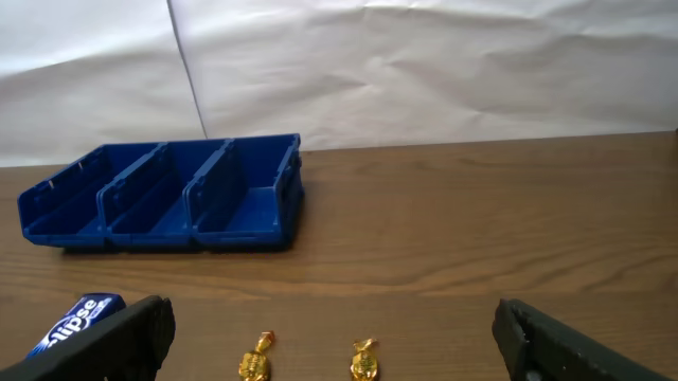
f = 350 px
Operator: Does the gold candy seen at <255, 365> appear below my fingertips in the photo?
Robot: Yes.
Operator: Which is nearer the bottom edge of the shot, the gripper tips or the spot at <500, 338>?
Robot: The spot at <500, 338> is nearer the bottom of the shot than the gripper tips.
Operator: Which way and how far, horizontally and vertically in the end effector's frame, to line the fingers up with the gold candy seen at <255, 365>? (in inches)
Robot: Go 2.5 in to the left and 6.6 in down.
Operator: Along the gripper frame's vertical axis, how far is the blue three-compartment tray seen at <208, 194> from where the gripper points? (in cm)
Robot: The gripper should go 11.4 cm down.
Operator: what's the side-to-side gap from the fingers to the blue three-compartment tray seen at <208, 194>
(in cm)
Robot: Approximately 15.2 cm to the left.
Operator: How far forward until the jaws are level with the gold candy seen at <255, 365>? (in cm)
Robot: 9.6 cm from the fingertips.
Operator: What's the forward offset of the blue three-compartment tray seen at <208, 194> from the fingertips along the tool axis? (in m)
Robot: Looks like 0.271 m.
